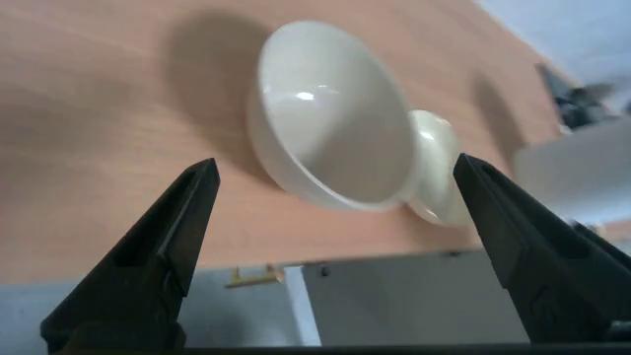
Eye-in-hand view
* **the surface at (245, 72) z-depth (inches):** 11
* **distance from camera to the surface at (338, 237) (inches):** 11
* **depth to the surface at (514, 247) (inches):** 4
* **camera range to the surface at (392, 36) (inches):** 19
